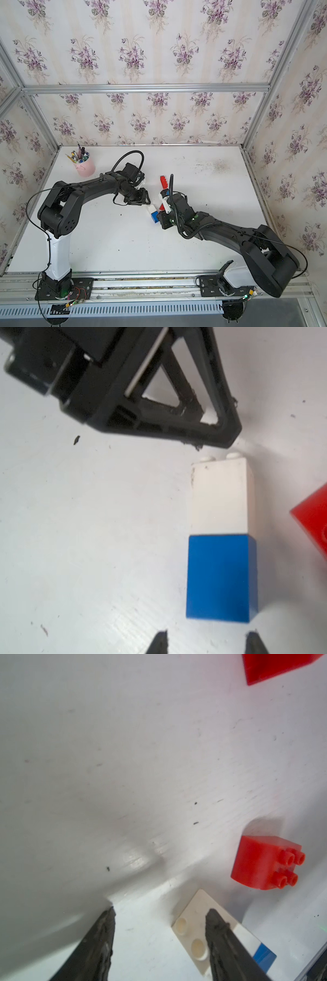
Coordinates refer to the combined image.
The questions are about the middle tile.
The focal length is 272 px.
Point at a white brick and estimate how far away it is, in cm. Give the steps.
Location: (219, 497)
Endpoints: (222, 459), (222, 534)
Span in pixels = 534 − 459 = 75 px
True span ≈ 3.9 cm
Depth = focal length × true span ÷ span in pixels = 272 × 3.9 ÷ 75 = 14.1 cm
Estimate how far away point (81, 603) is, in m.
0.189
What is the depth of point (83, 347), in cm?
9.5
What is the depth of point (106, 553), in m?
0.193
